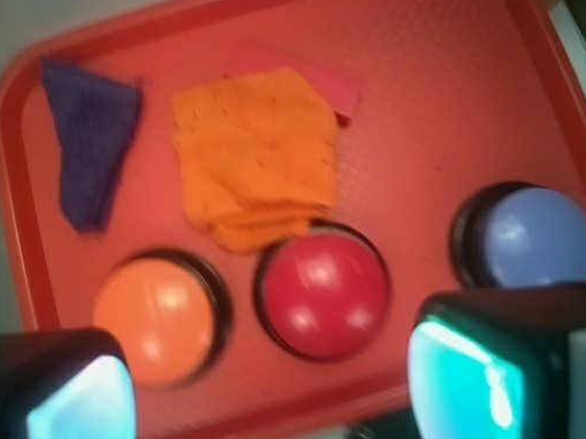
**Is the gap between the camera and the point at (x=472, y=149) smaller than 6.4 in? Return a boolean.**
false

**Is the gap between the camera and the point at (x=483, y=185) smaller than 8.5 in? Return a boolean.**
false

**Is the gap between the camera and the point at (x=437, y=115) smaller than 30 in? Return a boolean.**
true

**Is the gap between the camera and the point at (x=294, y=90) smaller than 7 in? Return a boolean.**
false

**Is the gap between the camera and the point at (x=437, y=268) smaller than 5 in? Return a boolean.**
false

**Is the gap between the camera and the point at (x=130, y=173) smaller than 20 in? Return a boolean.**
true

